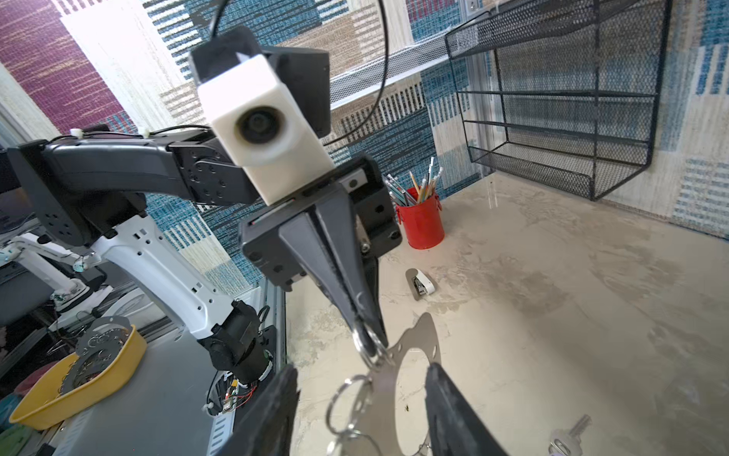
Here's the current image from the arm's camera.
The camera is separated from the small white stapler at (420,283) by 51.7 centimeters.
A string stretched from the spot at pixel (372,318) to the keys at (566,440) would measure 32.3 centimeters.
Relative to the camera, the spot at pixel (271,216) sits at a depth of 16.6 centimeters.
